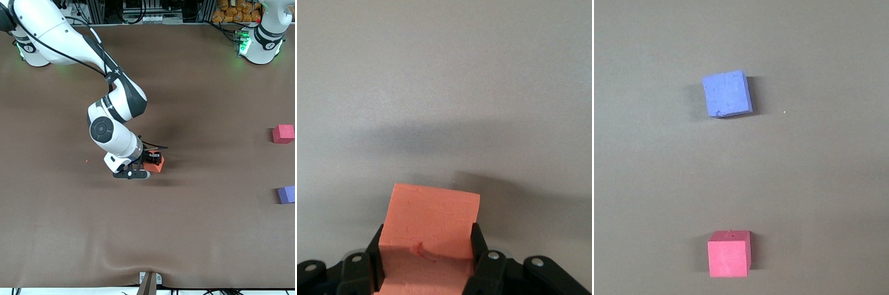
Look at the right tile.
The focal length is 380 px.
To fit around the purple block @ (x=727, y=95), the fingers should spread 7 cm.
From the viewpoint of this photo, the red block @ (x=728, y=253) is 59 cm away.
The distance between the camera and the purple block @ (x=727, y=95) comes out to 56 cm.
